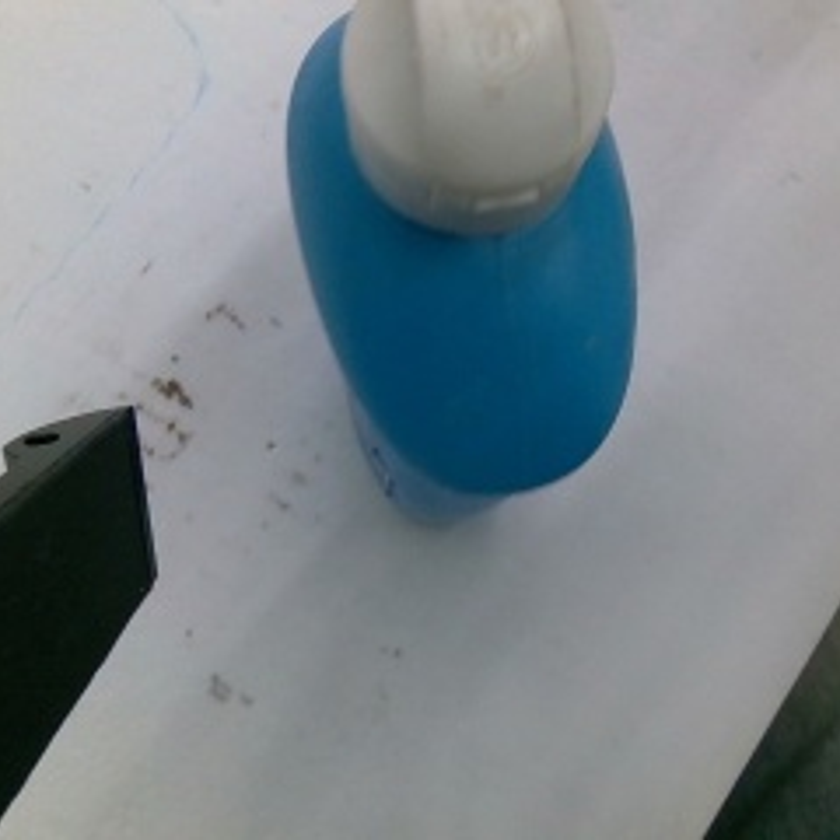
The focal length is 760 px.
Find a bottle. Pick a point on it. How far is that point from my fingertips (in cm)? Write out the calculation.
Where the fingertips would meet: pixel (509, 433), depth ≈ 11.2 cm
Bottle: pixel (453, 166), depth ≈ 8.6 cm
Ahead = object depth - fingertip depth = 8.6 - 11.2 = -2.6 cm
Right of the fingertips ≈ -0.9 cm
Down from the fingertips ≈ -3.1 cm
Total distance = √(ahead² + right² + down²) = √((-2.6)² + (-0.9)² + (-3.1)²) = 4.1 cm
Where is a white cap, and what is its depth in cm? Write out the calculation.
Position in the image: (474, 75)
Edges: (348, 117), (603, 117)
Size in the image = 603 - 348 = 255 px
Actual size ≈ 2.9 cm
Distance = focal length × actual size / size in the image = 760 × 2.9 / 255 = 8.6 cm
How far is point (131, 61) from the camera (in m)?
0.290
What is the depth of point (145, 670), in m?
0.256
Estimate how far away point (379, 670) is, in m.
0.261
